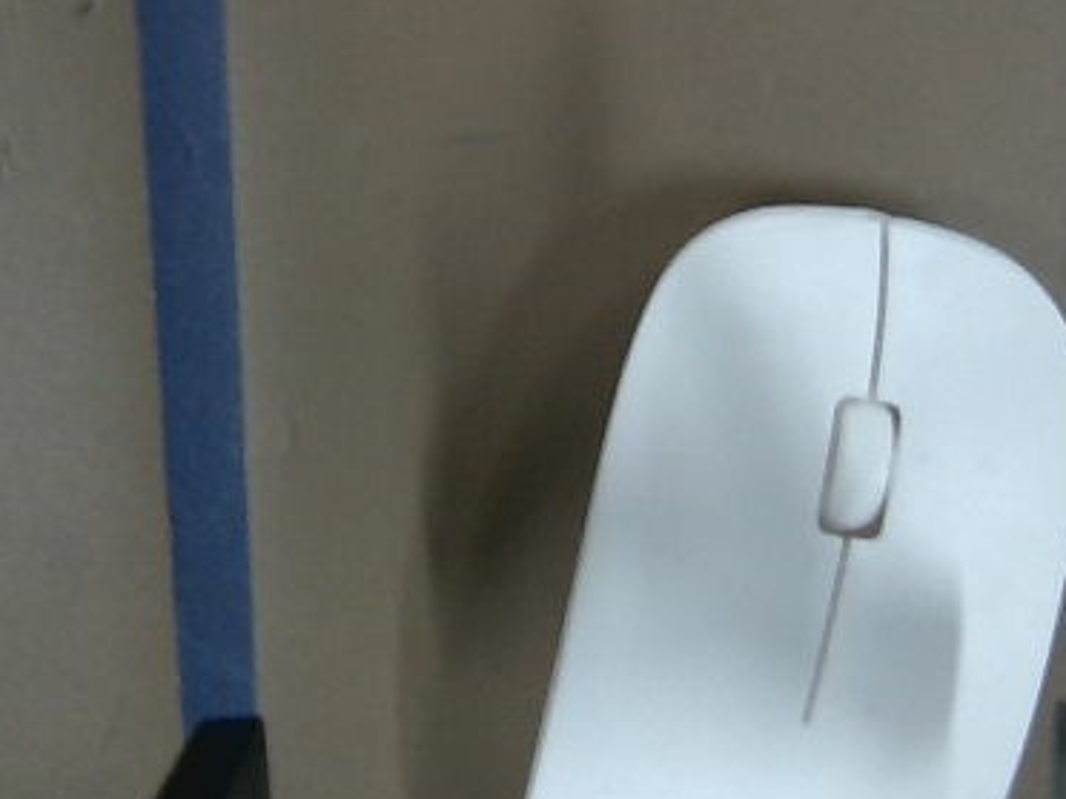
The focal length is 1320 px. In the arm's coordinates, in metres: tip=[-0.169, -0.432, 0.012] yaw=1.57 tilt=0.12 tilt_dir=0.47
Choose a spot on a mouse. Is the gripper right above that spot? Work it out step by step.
Mouse: at (818, 605)
Going straight down, the gripper lands at: (652, 743)
Gap right in the picture ≈ 0.020 m
Gap up in the picture ≈ 0.018 m
Picture right, in the arm's axes = (cos(yaw), sin(yaw)) = (cos(1.57), sin(1.57)) = (0.001, 1.000)
Picture up, in the arm's axes = (-sin(yaw), cos(yaw)) = (-1.000, 0.001)
Move = gap right × picture right + gap up × picture up = 0.020 × (0.001, 1.000) + 0.018 × (-1.000, 0.001) = (-0.018, 0.020) m
Target = tip + move = (-0.169, -0.432) + (-0.018, 0.020) = (-0.187, -0.412) m
Length of the move = √((-0.018)² + 0.020²) = 0.027 m
Lined up (within 0.02 m)? 0.027 ≥ 0.02, so no
